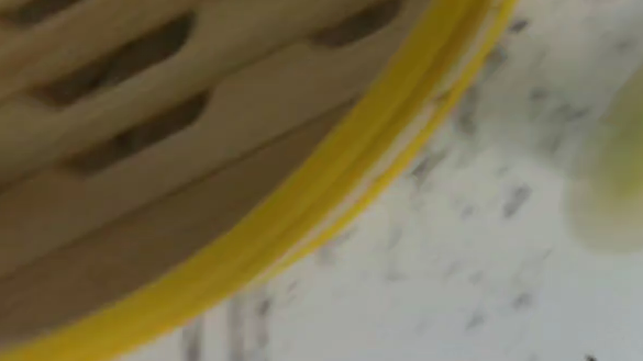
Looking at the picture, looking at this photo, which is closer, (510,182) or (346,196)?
(346,196)

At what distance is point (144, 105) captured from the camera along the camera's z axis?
187 millimetres

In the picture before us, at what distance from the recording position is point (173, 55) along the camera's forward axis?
0.612 ft

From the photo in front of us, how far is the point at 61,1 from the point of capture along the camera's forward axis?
190 millimetres

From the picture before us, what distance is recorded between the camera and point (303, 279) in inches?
8.35

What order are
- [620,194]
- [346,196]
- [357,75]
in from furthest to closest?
[620,194] → [357,75] → [346,196]

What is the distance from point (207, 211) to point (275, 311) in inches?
1.65

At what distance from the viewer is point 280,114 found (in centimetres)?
18.0

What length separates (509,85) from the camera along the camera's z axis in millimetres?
202

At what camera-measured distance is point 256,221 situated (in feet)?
0.478

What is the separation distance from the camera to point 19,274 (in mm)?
191

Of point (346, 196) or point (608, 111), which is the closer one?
point (346, 196)

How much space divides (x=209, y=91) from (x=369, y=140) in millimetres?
50

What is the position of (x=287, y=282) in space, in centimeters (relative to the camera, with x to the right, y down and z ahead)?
(-0.7, 2.2, 21.3)

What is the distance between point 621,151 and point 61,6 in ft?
0.362

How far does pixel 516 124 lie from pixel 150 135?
7.2 centimetres

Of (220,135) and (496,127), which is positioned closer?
(220,135)

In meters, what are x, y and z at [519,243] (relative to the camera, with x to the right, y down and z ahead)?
(0.041, 0.013, 0.202)

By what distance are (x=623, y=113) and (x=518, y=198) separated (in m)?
0.027

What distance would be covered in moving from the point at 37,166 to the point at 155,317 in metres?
0.054

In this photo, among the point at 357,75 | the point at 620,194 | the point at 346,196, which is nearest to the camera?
the point at 346,196

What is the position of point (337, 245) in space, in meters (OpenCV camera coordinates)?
(0.003, 0.014, 0.210)

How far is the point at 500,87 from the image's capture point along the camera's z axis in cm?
20.2
